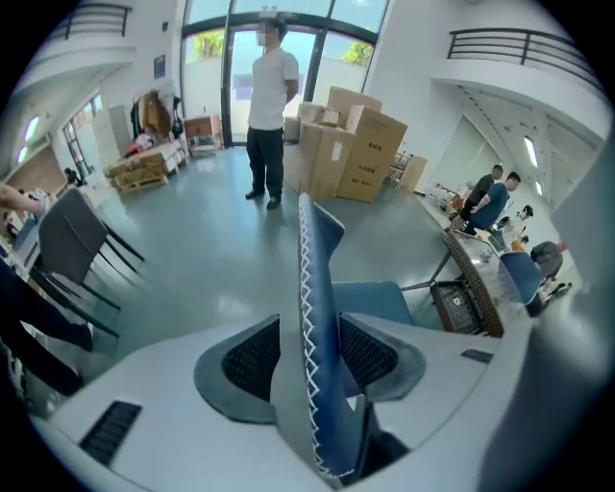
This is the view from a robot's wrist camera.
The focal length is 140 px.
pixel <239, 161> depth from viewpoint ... 7.2 feet
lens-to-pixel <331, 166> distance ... 4.8 feet
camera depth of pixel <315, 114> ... 3.7 feet
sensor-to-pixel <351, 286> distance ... 1.8 feet
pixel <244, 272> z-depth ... 3.3 feet
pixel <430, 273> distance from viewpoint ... 4.4 feet
